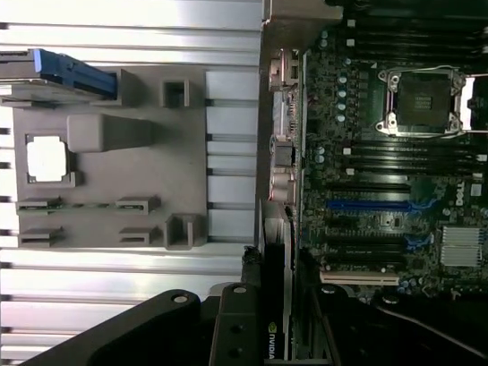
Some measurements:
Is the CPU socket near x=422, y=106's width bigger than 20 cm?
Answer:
Nope.
